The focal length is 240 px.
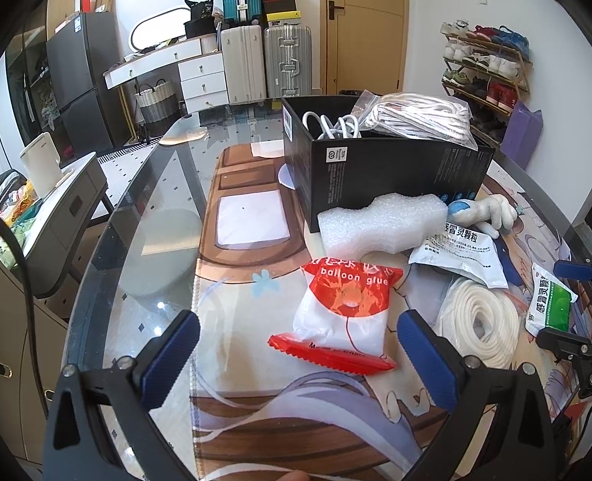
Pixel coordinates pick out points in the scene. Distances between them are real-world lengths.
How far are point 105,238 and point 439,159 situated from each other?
0.32 m

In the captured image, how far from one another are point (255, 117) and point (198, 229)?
302mm

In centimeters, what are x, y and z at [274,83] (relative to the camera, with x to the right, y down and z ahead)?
(-16.7, -118.0, 148.7)

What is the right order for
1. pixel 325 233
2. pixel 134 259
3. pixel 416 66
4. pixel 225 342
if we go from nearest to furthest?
pixel 225 342
pixel 325 233
pixel 134 259
pixel 416 66

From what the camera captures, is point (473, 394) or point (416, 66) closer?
point (473, 394)

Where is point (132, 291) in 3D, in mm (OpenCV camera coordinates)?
(-126, 39, 148)

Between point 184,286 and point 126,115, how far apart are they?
7.402 ft

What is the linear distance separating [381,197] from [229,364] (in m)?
0.15

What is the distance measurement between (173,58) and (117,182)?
979 mm

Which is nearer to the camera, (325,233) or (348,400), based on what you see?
(348,400)

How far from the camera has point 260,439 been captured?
0.08 meters

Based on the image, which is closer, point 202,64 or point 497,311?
point 497,311

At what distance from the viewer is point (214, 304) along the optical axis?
138 millimetres

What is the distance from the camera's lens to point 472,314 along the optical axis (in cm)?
10.5

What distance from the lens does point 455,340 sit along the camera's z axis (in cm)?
9.4

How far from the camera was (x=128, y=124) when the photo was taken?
1544mm

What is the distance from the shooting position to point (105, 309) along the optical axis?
5.32 inches

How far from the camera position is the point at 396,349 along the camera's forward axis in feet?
0.38

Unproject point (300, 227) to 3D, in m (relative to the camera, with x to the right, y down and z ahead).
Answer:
(0.003, -0.010, 0.182)

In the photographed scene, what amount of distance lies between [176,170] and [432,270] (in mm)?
301

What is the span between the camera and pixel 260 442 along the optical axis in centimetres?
8.3

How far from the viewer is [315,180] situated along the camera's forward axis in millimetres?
142

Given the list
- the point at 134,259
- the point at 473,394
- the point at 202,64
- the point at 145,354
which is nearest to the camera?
the point at 473,394
